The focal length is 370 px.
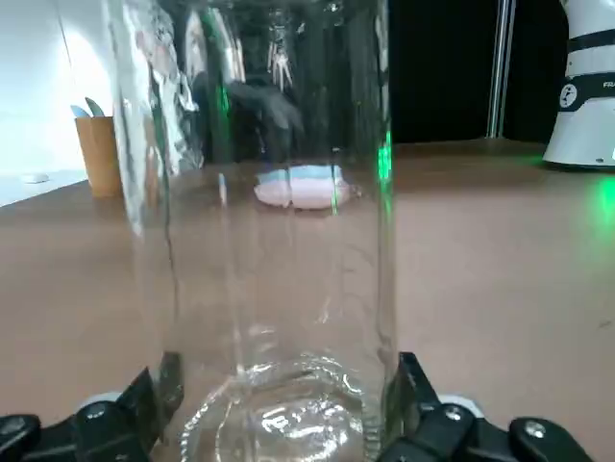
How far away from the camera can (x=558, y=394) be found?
0.156m

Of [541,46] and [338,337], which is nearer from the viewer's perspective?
[338,337]

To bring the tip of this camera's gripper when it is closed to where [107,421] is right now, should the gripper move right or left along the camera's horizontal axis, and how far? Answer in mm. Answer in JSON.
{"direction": "left", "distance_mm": 43}

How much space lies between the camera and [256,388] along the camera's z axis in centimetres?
15.7

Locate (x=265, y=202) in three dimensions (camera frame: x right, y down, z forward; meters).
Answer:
(-0.028, -0.022, 0.240)

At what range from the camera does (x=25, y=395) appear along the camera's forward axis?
175 millimetres

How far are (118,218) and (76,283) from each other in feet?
0.703

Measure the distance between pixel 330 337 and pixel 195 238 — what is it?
94 mm

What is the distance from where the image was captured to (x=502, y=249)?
31.4 cm

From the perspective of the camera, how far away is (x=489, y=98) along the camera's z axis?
1.247 m

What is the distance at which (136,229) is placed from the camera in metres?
0.232

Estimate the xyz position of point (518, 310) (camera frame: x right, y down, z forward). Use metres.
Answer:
(0.125, 0.044, 0.221)

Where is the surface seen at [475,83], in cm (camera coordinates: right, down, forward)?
(55.1, -50.7, 122.8)

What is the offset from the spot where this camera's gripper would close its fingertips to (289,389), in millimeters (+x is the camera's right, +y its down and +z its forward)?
(0, 14, 0)

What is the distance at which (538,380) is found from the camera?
0.542ft

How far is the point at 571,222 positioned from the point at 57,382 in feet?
1.446

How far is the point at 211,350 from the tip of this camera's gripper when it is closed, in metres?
0.045

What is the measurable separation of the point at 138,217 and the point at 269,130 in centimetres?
9.5

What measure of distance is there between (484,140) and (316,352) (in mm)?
1211

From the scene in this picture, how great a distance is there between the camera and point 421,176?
0.656 meters

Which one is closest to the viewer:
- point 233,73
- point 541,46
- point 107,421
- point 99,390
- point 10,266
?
point 107,421

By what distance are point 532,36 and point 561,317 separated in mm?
1177

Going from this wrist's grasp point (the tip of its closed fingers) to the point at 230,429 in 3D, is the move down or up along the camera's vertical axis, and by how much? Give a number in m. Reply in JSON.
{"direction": "down", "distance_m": 0.024}

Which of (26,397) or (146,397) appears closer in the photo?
(146,397)

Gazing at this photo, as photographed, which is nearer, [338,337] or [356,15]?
[338,337]

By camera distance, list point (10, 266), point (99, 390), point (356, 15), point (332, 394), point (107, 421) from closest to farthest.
point (107, 421)
point (332, 394)
point (99, 390)
point (356, 15)
point (10, 266)

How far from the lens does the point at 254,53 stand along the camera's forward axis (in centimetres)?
20.8
